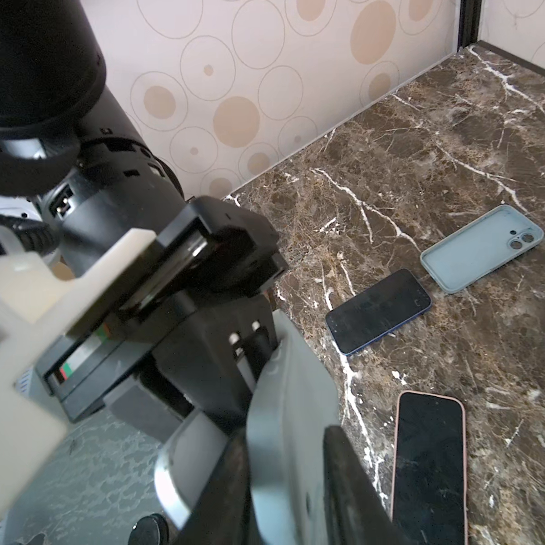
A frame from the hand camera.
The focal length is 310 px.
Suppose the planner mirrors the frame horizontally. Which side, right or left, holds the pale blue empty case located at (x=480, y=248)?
left
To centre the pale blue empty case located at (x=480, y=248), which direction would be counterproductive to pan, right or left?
left
